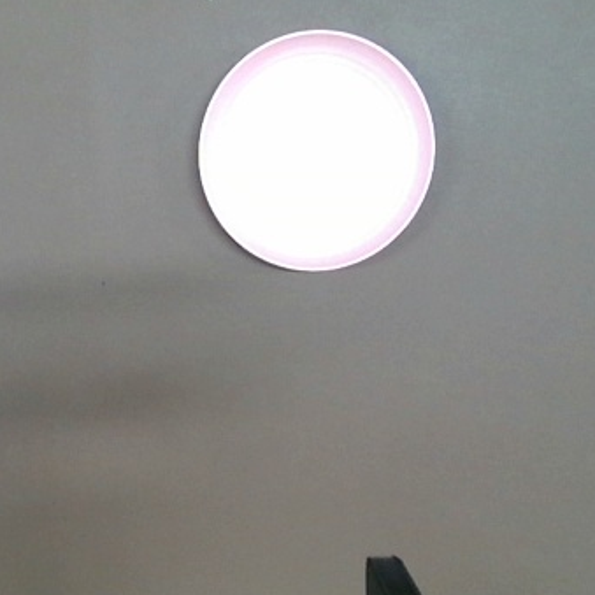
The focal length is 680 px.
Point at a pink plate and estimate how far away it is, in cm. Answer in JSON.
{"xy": [318, 125], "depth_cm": 57.7}
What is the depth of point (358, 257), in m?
0.59
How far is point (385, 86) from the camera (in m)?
0.57
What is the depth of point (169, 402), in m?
0.65
